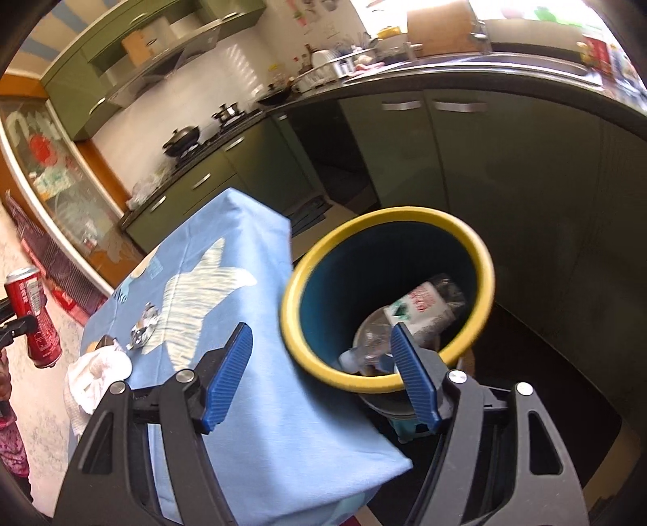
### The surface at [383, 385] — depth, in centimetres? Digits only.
17.3

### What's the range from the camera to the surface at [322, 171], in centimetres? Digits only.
138.4

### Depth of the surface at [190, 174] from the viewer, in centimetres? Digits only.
136.9

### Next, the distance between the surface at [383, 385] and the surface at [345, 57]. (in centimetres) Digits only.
129.4

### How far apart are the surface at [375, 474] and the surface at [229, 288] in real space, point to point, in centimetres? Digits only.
24.3

